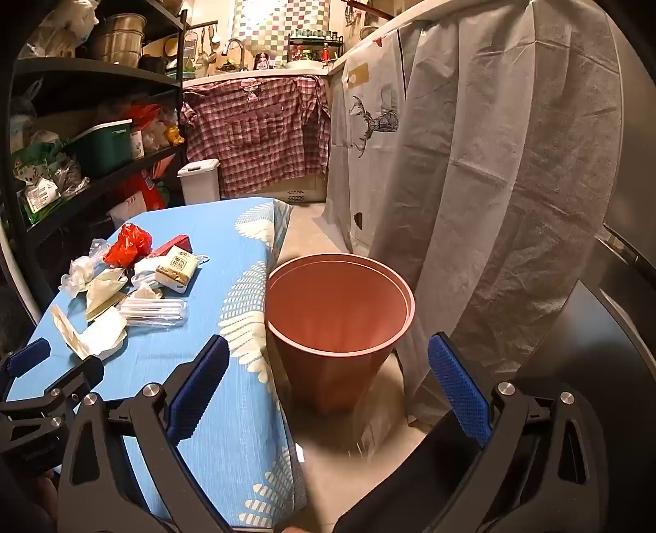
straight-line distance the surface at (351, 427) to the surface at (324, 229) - 37.3 inches.
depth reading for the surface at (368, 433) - 18.0 inches.
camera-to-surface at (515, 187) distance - 8.4 inches.
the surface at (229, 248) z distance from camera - 17.6 inches.
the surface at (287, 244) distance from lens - 44.3 inches.
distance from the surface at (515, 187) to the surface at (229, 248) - 18.2 inches.
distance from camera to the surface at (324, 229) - 49.0 inches.
